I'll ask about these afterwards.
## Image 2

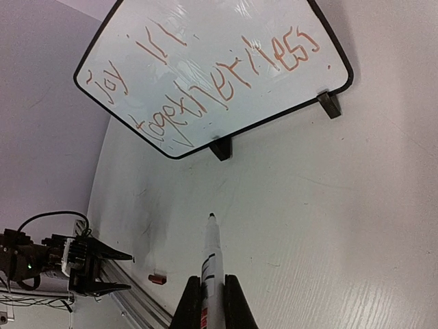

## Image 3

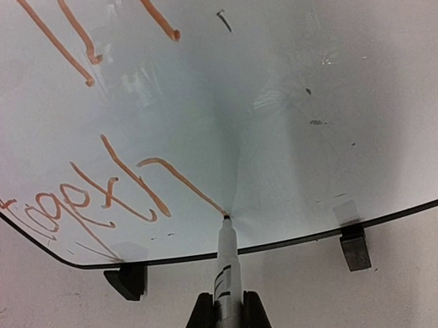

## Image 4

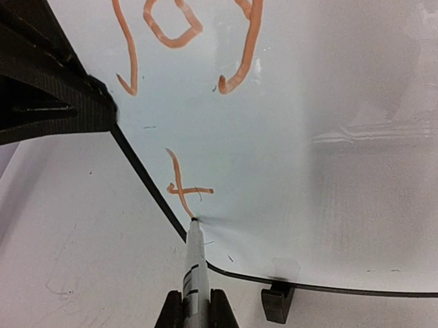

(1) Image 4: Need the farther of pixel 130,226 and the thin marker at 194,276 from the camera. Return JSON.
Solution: {"result": "pixel 130,226"}
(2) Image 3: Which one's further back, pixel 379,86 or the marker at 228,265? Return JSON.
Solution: {"result": "marker at 228,265"}
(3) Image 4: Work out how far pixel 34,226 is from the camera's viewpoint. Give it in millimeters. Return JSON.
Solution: {"result_mm": 335}
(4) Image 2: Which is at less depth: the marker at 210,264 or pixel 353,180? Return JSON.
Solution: {"result": "marker at 210,264"}
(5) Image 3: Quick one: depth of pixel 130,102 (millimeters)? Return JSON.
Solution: {"result_mm": 91}
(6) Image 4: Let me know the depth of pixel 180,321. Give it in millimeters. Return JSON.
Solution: {"result_mm": 75}
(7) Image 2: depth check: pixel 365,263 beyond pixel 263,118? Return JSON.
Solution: {"result": false}
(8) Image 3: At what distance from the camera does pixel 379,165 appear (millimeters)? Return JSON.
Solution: {"result_mm": 107}
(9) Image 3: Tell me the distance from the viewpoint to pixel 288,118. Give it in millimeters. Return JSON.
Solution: {"result_mm": 93}
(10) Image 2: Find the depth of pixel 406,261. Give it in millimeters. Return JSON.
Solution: {"result_mm": 145}
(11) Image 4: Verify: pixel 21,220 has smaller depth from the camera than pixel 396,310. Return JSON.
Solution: {"result": false}
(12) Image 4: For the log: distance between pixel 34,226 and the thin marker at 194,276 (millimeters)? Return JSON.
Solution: {"result_mm": 352}
